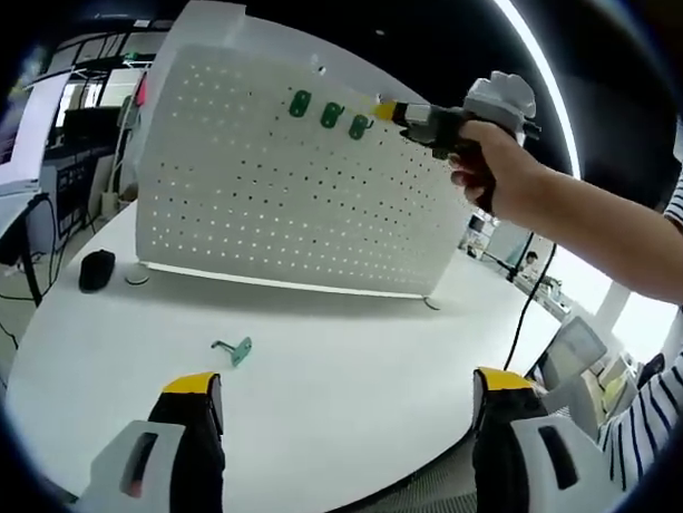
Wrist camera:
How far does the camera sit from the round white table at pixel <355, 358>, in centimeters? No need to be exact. About 33 centimeters
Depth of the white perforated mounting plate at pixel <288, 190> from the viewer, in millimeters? About 359 millimeters
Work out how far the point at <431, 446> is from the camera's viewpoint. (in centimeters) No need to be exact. About 21 centimeters
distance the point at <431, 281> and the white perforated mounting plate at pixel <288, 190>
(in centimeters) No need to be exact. About 46 centimeters
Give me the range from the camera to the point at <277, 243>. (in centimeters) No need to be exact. About 40 centimeters
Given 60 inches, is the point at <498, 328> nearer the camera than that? Yes
